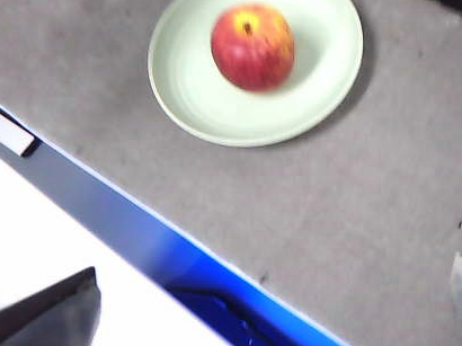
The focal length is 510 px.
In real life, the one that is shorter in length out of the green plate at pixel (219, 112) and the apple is the apple.
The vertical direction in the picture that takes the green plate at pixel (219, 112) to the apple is up.
